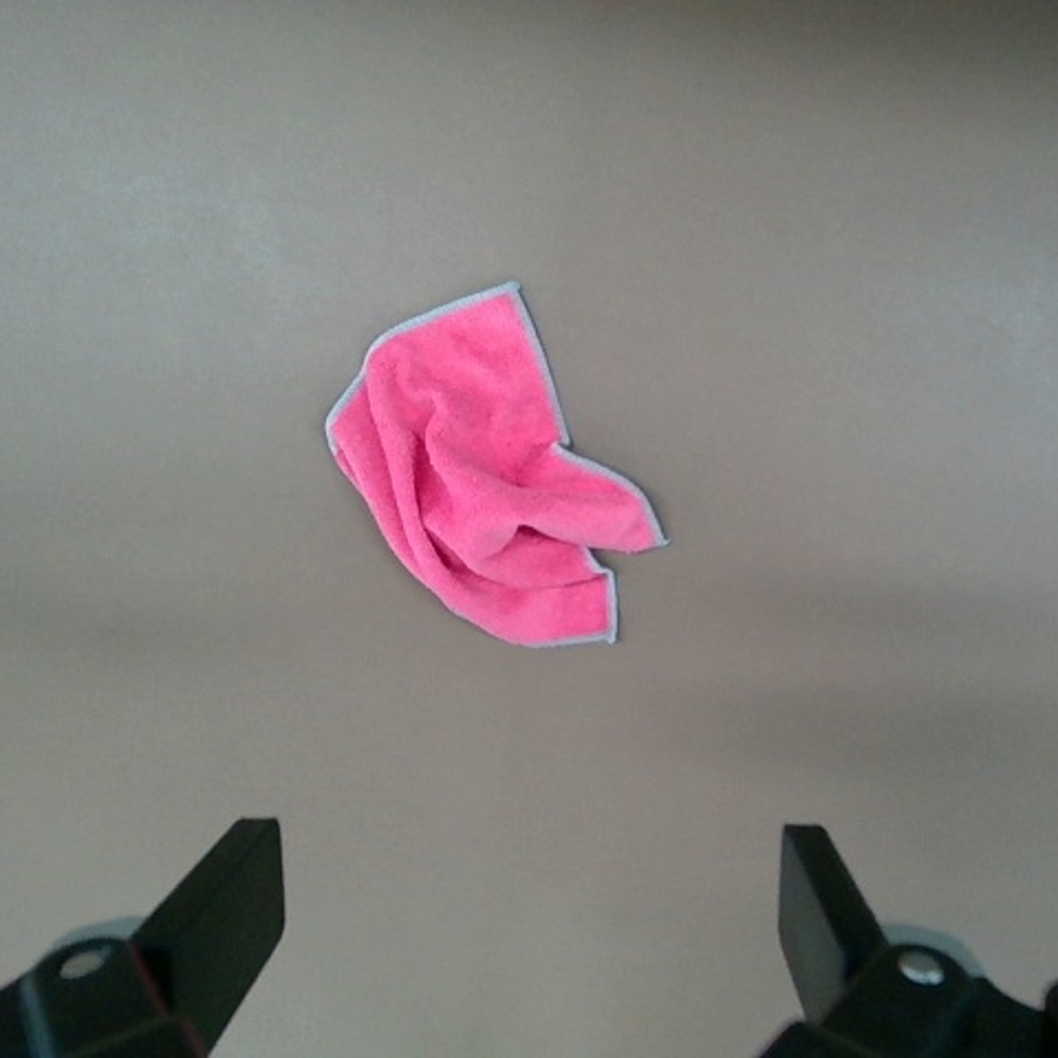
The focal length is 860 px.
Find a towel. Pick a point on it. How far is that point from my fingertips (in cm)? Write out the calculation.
Where the fingertips would meet: at (540, 843), depth ≈ 16.4 cm
Towel: at (446, 430), depth ≈ 53.7 cm
Forward = object depth - fingertip depth = 53.7 - 16.4 = 37.3 cm
Right of the fingertips ≈ -8.3 cm
Down from the fingertips ≈ -12.4 cm
Straight-line distance = √(forward² + right² + down²) = √(37.3² + (-8.3)² + (-12.4)²) = 40.2 cm
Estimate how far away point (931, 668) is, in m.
0.577
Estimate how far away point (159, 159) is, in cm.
52.1
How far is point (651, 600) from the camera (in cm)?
57.0
